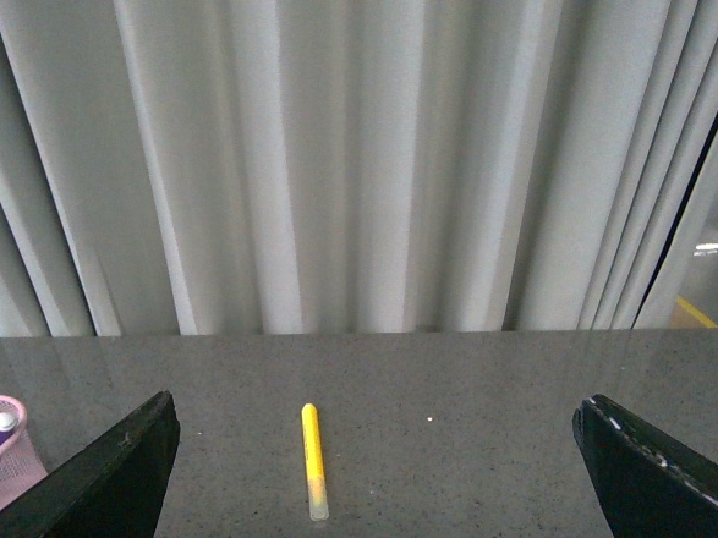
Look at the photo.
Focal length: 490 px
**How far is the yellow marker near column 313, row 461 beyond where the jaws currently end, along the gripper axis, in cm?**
Something like 24.2 cm.

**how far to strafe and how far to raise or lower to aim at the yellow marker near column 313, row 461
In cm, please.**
About 2.4 cm to the left and 28.9 cm down.

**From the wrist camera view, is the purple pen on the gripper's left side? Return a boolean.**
true

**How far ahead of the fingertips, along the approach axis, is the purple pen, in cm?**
Still 18.4 cm.

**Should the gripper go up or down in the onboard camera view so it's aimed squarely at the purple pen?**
Camera frame says down.

